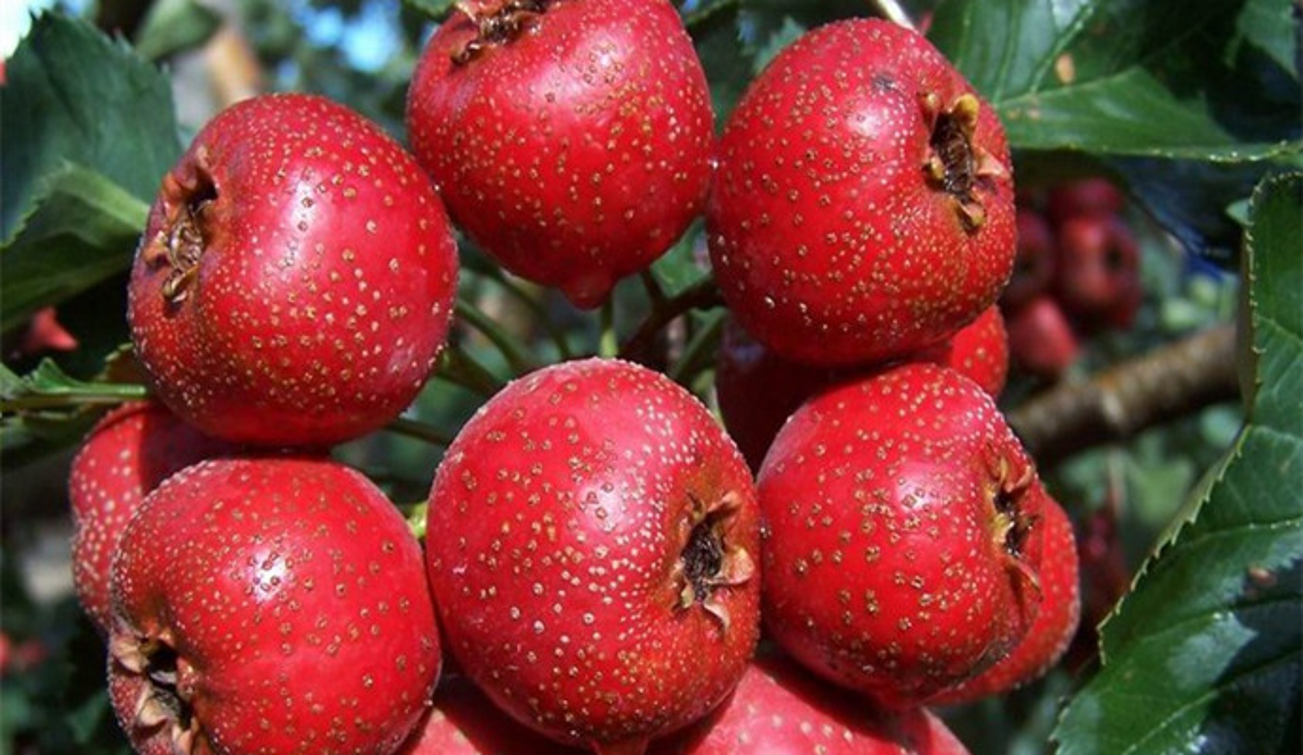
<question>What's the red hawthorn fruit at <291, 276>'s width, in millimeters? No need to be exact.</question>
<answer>23 mm</answer>
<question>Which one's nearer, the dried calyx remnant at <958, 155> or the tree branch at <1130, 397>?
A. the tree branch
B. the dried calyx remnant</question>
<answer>B.</answer>
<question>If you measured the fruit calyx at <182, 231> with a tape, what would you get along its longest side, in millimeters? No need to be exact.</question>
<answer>10 mm</answer>
